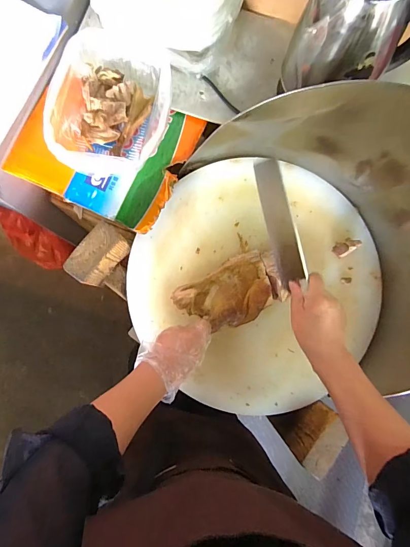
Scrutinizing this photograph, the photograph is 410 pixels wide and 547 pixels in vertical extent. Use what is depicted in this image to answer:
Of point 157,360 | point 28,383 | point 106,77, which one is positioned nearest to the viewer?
point 157,360

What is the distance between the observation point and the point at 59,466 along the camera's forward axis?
1.036ft

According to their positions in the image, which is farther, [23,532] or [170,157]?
[170,157]

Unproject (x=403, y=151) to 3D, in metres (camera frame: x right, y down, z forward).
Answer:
(0.299, -0.184, 0.504)

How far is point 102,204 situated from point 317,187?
1.353 ft

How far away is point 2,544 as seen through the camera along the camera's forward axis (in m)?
0.256

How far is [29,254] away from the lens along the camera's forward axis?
1180mm

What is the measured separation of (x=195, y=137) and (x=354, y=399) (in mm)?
502

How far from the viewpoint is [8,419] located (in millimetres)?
1271

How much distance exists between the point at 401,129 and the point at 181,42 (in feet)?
1.254

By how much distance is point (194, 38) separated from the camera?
55.4cm

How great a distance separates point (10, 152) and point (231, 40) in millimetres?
452

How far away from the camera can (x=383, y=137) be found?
51.4 cm

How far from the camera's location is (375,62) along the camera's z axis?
0.477 meters

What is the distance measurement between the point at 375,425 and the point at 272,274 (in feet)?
0.950

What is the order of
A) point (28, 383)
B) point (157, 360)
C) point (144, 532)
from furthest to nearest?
point (28, 383) > point (157, 360) > point (144, 532)

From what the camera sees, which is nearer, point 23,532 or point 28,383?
point 23,532

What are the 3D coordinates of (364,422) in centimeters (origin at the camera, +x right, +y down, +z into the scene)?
(18.3, 17.1, 38.4)

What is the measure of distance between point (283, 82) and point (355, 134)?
14.8cm

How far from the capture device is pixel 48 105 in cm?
53.6

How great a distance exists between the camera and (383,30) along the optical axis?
17.31 inches

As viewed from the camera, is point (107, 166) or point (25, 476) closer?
point (25, 476)

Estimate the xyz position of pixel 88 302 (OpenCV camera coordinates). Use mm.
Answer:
(-460, 113, 1322)
